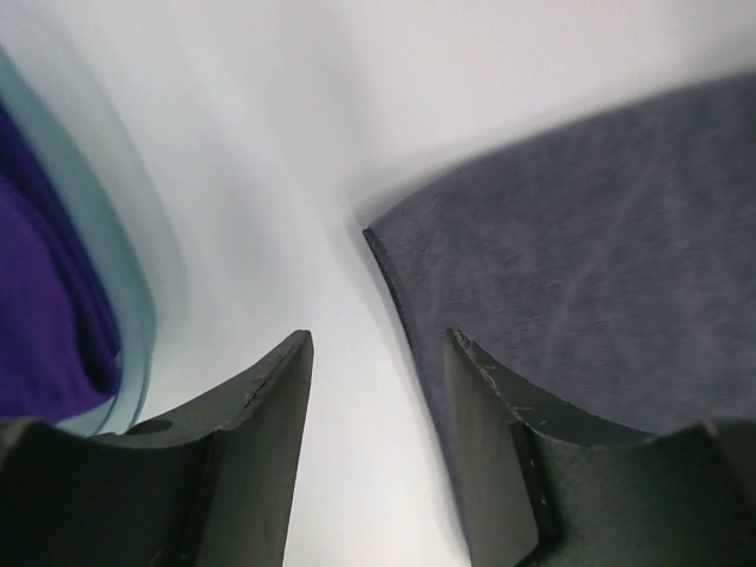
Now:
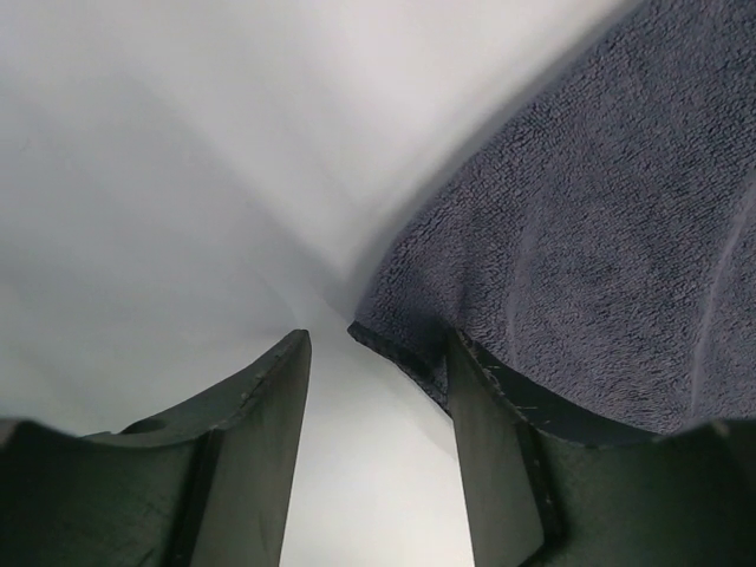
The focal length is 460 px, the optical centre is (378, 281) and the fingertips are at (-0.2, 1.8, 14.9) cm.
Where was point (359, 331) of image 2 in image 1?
[369, 234]
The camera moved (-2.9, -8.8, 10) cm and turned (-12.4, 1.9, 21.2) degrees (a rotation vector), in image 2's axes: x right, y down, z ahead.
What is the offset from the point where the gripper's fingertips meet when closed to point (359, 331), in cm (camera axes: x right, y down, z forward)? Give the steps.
In image 1: (369, 234)
Lens distortion: small
Corrected for the turn = (369, 234) rotated by (12.4, -1.9, -21.2) degrees = (317, 141)
Disparity in y = 141 - 331 = -190 px
Pixels from centre = 141 - 281 = -140 px
Depth = (focal length * move down - pixels from centre * move ahead) / disparity = (460 * (-8.8) - (-140) * 10) / (-190) = (-4048 - (-1400)) / (-190) = -2648 / (-190) = 13.9 cm
Right of the camera = (x - centre x) * depth / focal length = (359 - 378) * 13.9 / 460 = -0.6 cm
Down from the camera = (y - centre y) * depth / focal length = (331 - 281) * 13.9 / 460 = 1.5 cm
Offset = (right, down, depth) - fingertips = (-0.6, 1.5, 13.9) - (-0.2, 1.8, 14.9) = (-0.4, -0.3, -1.0) cm
Between the fingers? yes
